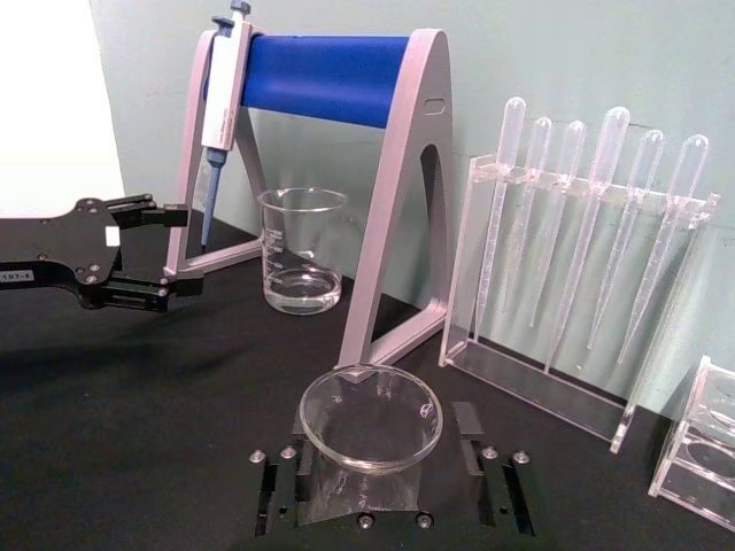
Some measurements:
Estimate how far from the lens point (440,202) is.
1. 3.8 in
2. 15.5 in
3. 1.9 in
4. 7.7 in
2
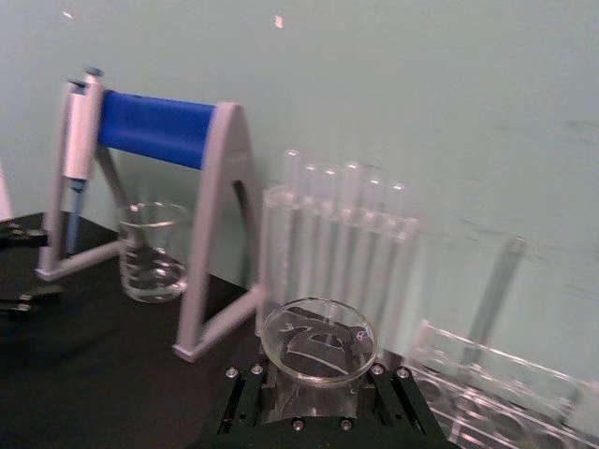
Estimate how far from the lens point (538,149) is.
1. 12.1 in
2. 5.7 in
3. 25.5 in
1
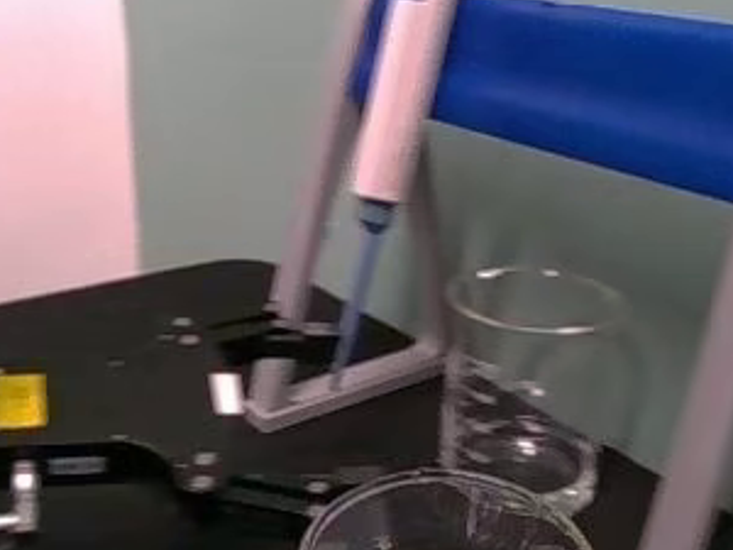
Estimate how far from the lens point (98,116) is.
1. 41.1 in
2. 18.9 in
1
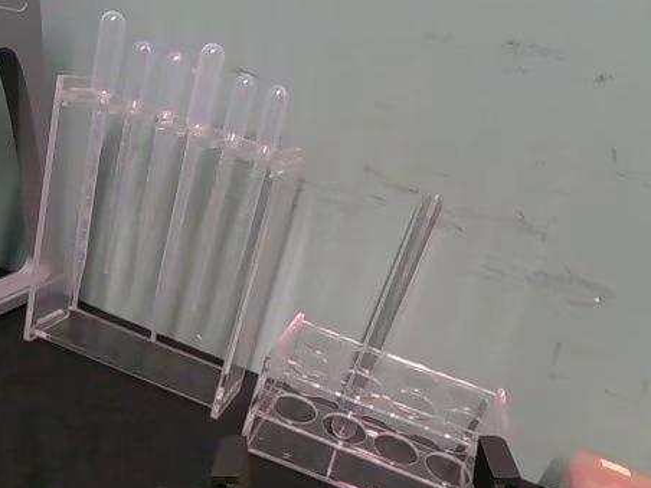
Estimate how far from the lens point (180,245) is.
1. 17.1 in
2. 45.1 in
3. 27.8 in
1
